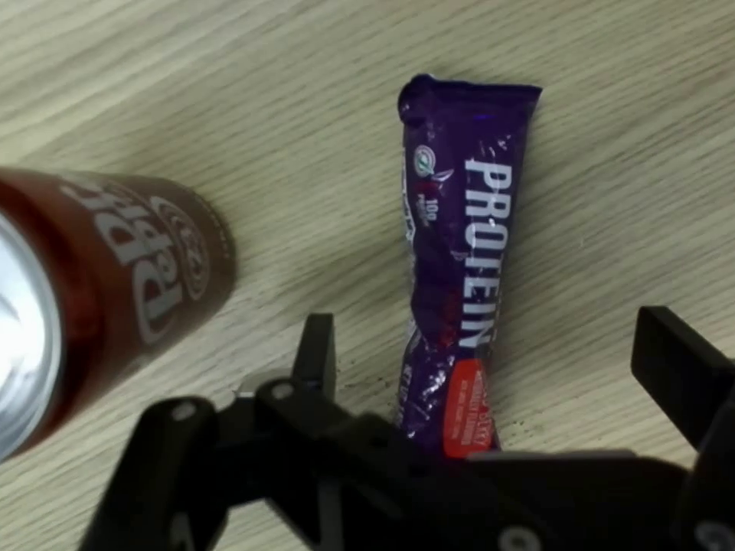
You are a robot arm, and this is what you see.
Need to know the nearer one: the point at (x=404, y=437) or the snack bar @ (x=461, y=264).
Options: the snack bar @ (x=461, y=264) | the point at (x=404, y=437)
the point at (x=404, y=437)
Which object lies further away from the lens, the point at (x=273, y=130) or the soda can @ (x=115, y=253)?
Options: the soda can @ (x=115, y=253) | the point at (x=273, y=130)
the point at (x=273, y=130)
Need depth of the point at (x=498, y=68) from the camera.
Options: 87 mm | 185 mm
185 mm
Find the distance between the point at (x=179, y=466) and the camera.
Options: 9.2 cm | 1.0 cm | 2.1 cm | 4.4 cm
9.2 cm
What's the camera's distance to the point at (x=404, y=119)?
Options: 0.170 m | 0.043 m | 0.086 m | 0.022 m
0.170 m
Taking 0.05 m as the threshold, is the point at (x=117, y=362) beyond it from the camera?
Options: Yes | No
Yes
